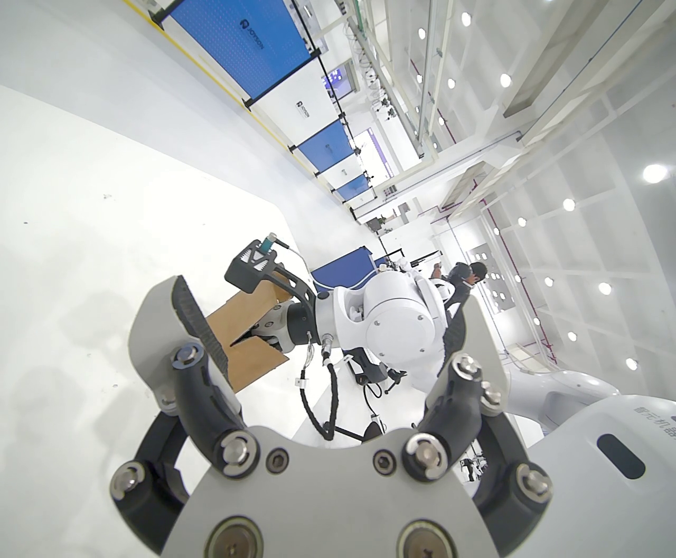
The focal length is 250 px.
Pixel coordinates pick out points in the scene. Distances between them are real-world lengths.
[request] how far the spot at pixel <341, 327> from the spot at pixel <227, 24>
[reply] about 11.7 feet
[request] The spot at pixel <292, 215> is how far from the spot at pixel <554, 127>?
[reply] about 16.3 feet
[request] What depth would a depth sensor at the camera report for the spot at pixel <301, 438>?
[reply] about 5.1 feet
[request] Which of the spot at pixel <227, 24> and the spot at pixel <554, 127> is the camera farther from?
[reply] the spot at pixel <554, 127>
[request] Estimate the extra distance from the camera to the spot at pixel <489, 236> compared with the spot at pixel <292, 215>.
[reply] about 12.0 feet
